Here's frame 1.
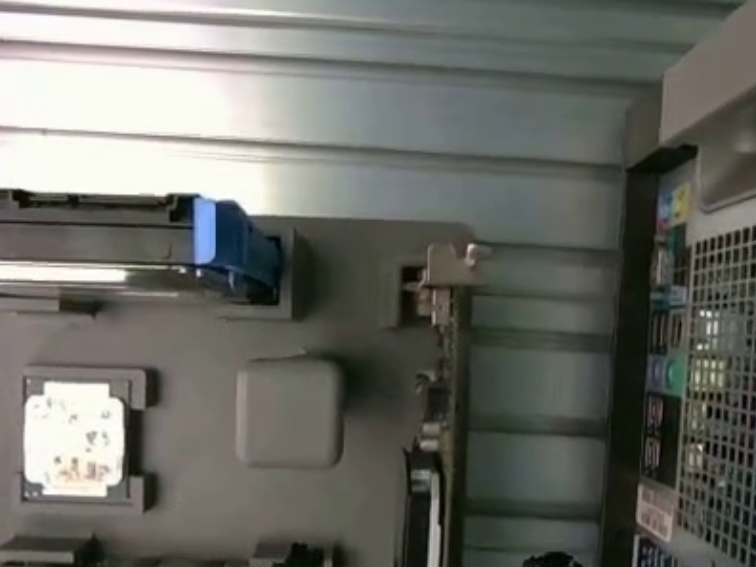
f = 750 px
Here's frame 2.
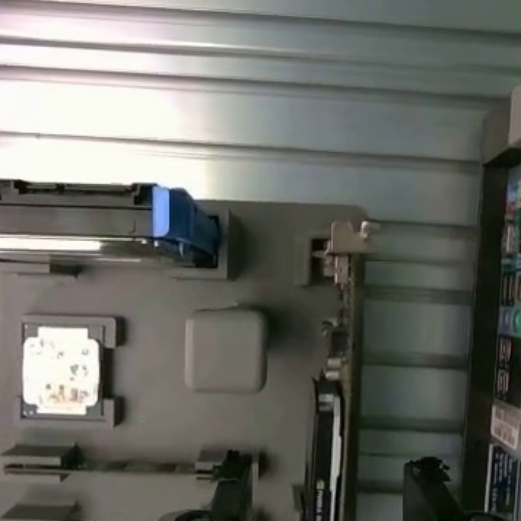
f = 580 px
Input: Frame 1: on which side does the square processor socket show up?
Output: Left.
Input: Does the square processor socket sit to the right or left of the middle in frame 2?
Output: Left.
